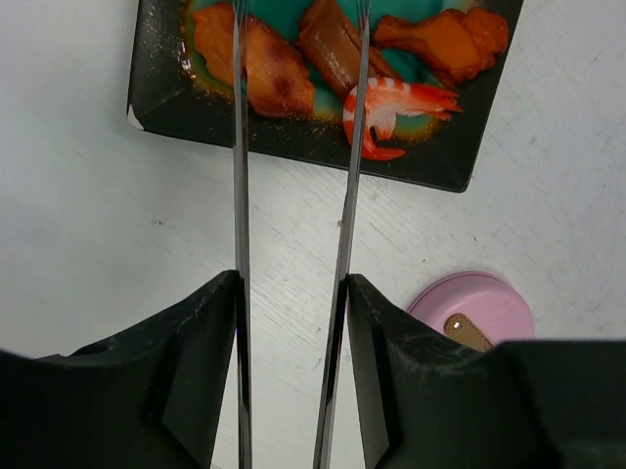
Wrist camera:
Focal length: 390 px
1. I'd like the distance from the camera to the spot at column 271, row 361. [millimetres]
284 mm
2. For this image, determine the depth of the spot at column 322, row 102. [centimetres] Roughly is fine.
23 cm
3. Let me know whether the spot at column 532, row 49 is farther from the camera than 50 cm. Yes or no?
no
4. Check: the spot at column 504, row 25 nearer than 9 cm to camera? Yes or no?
no
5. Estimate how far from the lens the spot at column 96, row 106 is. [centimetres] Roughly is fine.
22 cm
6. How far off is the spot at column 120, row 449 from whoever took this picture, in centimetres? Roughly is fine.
6 cm
